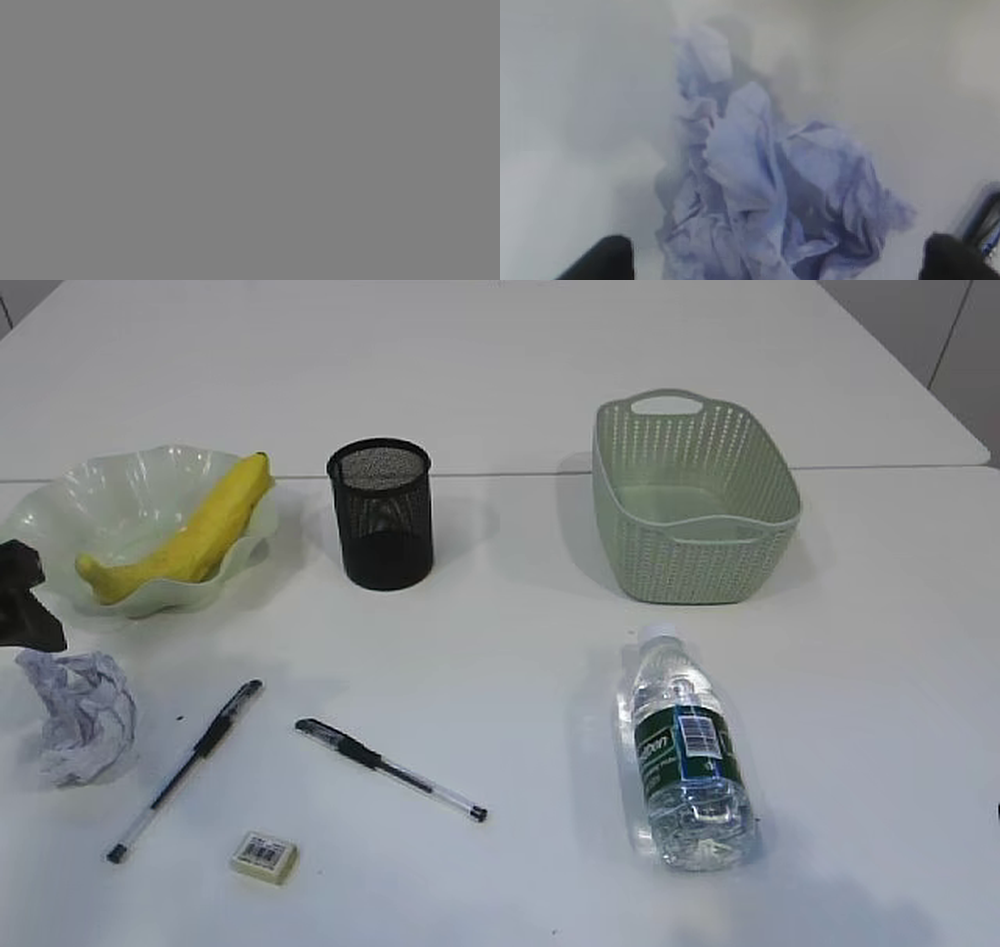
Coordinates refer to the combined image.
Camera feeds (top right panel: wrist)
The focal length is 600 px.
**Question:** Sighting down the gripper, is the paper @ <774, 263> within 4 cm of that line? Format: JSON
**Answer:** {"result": true}

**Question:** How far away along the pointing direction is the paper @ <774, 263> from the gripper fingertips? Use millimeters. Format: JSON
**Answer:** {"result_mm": 29}

